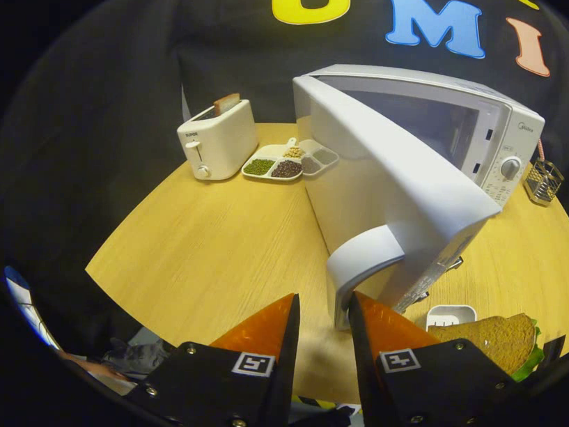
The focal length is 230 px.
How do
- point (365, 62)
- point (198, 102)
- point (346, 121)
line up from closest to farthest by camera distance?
point (346, 121), point (365, 62), point (198, 102)

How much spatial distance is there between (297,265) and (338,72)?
0.354m

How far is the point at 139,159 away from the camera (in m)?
0.744

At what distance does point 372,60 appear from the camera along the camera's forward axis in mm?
531

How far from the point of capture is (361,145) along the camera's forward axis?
0.405ft

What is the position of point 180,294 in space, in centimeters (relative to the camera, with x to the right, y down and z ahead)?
(-17.3, 14.8, 31.9)

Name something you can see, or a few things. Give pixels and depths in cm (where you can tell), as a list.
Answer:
- glossy white microwave [427, 129]
- grainy brown sandwich [494, 340]
- wood-grain counter [205, 254]: 37.6 cm

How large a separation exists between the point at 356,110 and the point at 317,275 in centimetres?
24.9

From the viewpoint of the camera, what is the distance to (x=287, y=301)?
13.3 centimetres

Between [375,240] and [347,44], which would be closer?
[375,240]

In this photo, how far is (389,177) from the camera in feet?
0.330

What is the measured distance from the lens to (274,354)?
7.9cm

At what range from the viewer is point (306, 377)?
20.2cm

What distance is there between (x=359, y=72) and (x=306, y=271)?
14.42 inches

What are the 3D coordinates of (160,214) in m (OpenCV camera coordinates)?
(-0.294, 0.006, 0.482)

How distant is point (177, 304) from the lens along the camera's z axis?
30.6cm

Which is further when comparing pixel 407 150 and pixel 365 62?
pixel 365 62

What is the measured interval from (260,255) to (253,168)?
0.275 metres
